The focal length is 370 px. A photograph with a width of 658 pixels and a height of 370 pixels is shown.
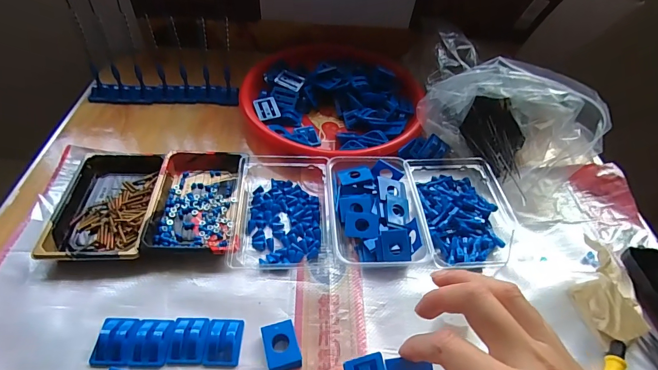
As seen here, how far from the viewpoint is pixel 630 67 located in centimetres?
120.7

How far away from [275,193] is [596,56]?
50.84 inches

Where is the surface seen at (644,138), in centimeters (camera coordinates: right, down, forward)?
(108.0, -15.8, 128.0)

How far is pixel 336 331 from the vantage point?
0.387 m

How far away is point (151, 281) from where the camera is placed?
1.349ft

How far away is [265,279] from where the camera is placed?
1.397 feet

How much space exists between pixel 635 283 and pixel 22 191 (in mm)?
759

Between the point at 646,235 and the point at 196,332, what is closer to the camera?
the point at 196,332

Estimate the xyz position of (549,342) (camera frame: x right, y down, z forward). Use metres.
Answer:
(0.116, 0.083, 0.198)

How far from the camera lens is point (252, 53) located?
2.429 ft

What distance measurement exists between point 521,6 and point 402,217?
481 mm

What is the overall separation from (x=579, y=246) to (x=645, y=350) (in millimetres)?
131

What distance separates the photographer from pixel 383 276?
0.437 m

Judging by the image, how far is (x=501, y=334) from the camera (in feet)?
0.642

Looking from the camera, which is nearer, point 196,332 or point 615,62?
point 196,332

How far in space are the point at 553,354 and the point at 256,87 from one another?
0.564 m

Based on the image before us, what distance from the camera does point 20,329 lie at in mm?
369

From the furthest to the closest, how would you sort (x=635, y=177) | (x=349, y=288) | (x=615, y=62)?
(x=635, y=177), (x=615, y=62), (x=349, y=288)

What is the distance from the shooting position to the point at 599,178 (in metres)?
0.549

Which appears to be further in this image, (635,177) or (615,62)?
(635,177)

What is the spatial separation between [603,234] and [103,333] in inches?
23.95

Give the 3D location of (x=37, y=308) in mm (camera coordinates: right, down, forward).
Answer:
(-299, 127, 383)

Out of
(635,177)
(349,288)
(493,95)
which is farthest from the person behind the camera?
(635,177)
